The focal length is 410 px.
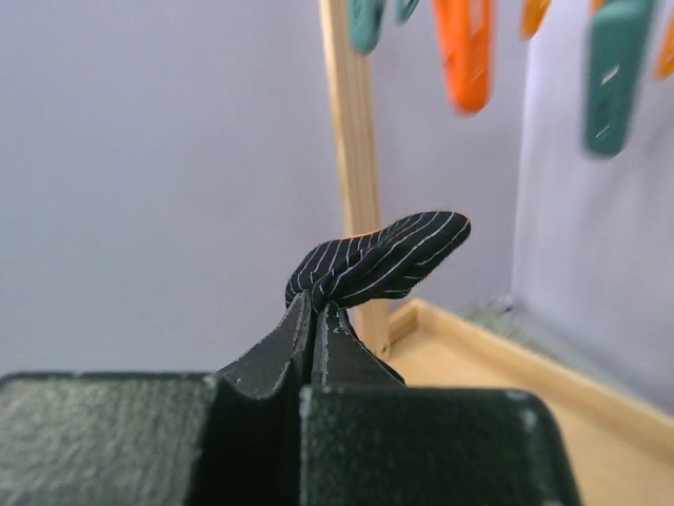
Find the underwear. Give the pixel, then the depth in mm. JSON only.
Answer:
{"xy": [384, 256], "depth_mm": 132}

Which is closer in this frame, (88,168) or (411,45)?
(88,168)

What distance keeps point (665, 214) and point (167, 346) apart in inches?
24.53

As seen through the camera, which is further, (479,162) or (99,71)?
(479,162)

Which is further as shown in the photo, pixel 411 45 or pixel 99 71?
pixel 411 45

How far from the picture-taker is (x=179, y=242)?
49.8 centimetres

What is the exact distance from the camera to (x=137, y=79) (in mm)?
419

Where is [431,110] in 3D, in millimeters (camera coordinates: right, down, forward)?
(129, -195, 552)

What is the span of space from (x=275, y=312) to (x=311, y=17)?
0.37 meters

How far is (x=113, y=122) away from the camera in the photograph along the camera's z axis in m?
0.43

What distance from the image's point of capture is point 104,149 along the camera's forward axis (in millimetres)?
432

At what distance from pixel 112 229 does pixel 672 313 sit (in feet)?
2.17

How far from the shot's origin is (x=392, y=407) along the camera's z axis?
1.28 inches

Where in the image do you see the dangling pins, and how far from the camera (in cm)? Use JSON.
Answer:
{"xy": [463, 53], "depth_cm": 16.6}

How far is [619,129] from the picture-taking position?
5.90 inches

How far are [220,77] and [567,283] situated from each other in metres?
0.56

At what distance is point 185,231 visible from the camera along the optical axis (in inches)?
19.53

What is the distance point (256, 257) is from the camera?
0.54m

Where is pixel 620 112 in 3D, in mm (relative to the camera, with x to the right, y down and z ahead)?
(102, -51, 146)
